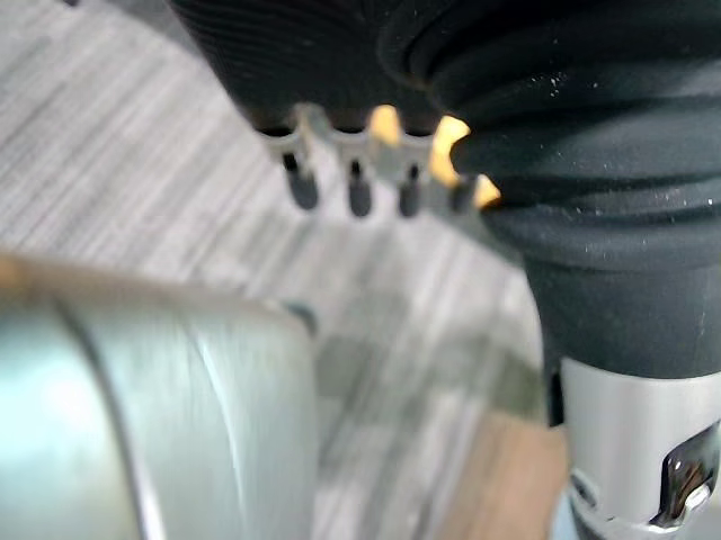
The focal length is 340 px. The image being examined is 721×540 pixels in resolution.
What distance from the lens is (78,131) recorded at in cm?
47.3

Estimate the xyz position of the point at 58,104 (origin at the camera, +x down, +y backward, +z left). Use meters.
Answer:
(-0.250, -0.471, 0.440)

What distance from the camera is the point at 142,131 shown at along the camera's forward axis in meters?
0.50

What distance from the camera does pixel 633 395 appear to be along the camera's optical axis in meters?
0.07

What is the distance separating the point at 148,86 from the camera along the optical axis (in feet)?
1.68

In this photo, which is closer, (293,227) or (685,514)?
(685,514)

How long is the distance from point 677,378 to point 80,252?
58.2cm

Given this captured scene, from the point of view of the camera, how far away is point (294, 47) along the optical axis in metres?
0.07

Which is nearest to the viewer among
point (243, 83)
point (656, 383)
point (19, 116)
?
point (656, 383)

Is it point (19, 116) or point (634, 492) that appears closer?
point (634, 492)

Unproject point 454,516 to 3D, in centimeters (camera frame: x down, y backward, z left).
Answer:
(34.0, -49.5, -11.9)

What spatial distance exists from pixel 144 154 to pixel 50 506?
0.53 meters

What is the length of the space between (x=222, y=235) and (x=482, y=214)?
496 mm

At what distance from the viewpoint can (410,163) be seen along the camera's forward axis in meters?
0.14

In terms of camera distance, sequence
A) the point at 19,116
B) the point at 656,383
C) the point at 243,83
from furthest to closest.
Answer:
the point at 19,116
the point at 243,83
the point at 656,383

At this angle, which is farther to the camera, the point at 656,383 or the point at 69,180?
the point at 69,180

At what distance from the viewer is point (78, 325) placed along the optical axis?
0.11 metres

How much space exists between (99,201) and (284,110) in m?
0.51

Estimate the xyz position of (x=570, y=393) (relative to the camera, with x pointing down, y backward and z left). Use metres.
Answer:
(0.025, -0.076, -0.044)

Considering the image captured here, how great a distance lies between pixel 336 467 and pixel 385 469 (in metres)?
0.07

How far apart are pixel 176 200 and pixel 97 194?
97 millimetres

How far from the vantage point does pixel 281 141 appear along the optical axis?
125mm

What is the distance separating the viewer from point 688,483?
88mm
